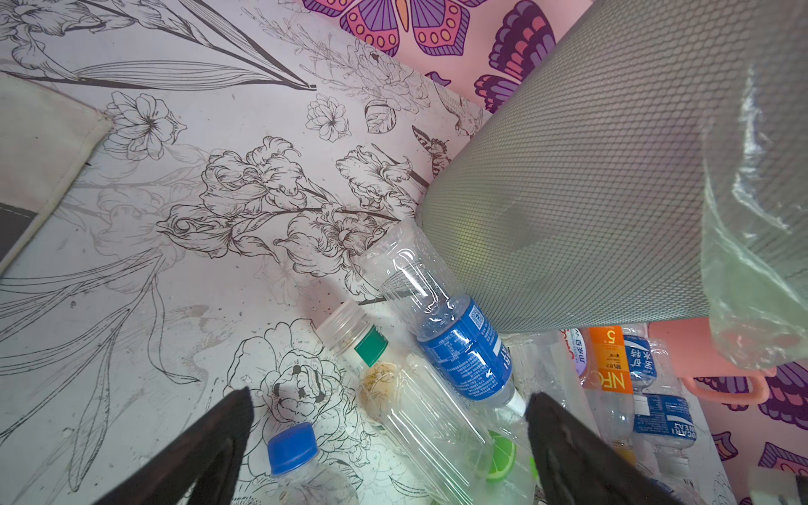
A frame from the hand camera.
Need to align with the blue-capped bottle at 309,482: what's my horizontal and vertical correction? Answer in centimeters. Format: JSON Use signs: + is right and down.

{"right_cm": -6.0, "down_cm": 15.4}

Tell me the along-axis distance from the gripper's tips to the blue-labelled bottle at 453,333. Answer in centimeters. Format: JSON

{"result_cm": 12.7}

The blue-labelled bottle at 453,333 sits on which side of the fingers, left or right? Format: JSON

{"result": "right"}

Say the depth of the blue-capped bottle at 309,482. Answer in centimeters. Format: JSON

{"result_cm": 21.1}

